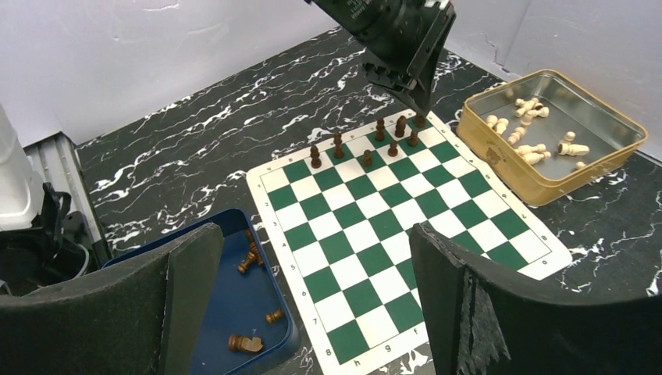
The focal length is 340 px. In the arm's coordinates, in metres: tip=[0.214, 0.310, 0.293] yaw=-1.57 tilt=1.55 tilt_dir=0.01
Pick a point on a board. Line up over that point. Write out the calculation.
Board: at (341, 210)
Where the gripper would land: (347, 365)
Error right in the picture ≈ 0.000 m
Error up in the picture ≈ 0.198 m
Picture right, in the arm's axes = (cos(yaw), sin(yaw)) = (cos(-1.57), sin(-1.57)) = (0.001, -1.000)
Picture up, in the arm's axes = (-sin(yaw), cos(yaw)) = (1.000, 0.001)
Move = error right × picture right + error up × picture up = 0.000 × (0.001, -1.000) + 0.198 × (1.000, 0.001) = (0.198, 0.000) m
Goal = tip + move = (0.214, 0.310) + (0.198, 0.000) = (0.412, 0.310) m
Length of the move = √(0.198² + 0.000²) = 0.198 m
Already lined up (within 0.02 m)? 0.198 ≥ 0.02, so no
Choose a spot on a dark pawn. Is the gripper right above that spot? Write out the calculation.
Dark pawn: at (393, 144)
Where the gripper would land: (347, 365)
Error right in the picture ≈ 0.084 m
Error up in the picture ≈ 0.298 m
Picture right, in the arm's axes = (cos(yaw), sin(yaw)) = (cos(-1.57), sin(-1.57)) = (0.001, -1.000)
Picture up, in the arm's axes = (-sin(yaw), cos(yaw)) = (1.000, 0.001)
Move = error right × picture right + error up × picture up = 0.084 × (0.001, -1.000) + 0.298 × (1.000, 0.001) = (0.298, -0.084) m
Goal = tip + move = (0.214, 0.310) + (0.298, -0.084) = (0.512, 0.226) m
Length of the move = √(0.298² + (-0.084)²) = 0.310 m
Lined up (within 0.02 m)? 0.310 ≥ 0.02, so no
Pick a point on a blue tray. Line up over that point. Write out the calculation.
Blue tray: at (247, 296)
Where the gripper would land: (347, 365)
Error right in the picture ≈ -0.121 m
Error up in the picture ≈ 0.080 m
Picture right, in the arm's axes = (cos(yaw), sin(yaw)) = (cos(-1.57), sin(-1.57)) = (0.001, -1.000)
Picture up, in the arm's axes = (-sin(yaw), cos(yaw)) = (1.000, 0.001)
Move = error right × picture right + error up × picture up = -0.121 × (0.001, -1.000) + 0.080 × (1.000, 0.001) = (0.080, 0.121) m
Goal = tip + move = (0.214, 0.310) + (0.080, 0.121) = (0.294, 0.431) m
Length of the move = √(0.080² + 0.121²) = 0.145 m
Already lined up (within 0.02 m)? 0.145 ≥ 0.02, so no
